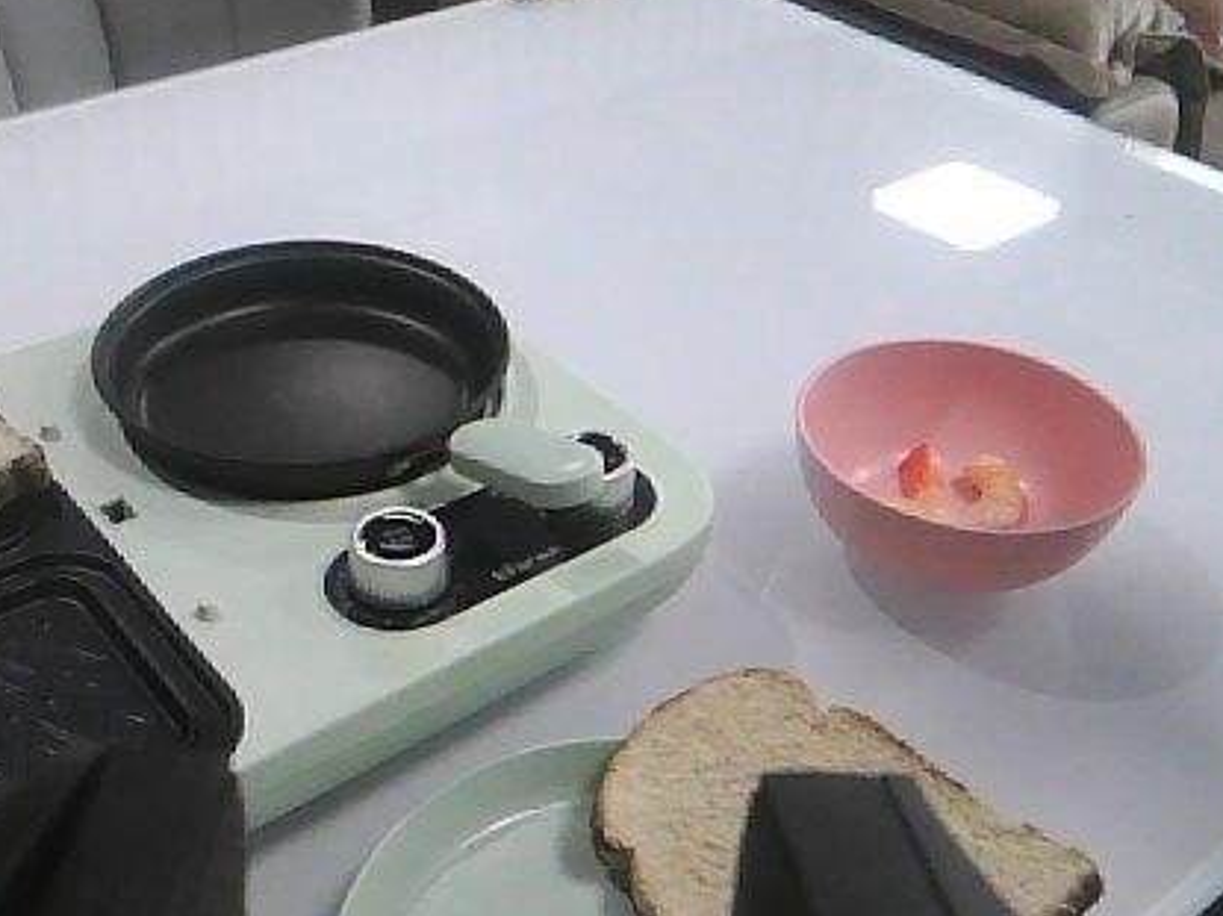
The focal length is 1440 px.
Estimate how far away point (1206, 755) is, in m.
0.530
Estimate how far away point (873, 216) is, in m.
0.850
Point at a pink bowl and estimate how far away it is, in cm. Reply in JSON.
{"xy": [962, 399], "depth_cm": 64.0}
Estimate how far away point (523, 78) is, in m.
1.002
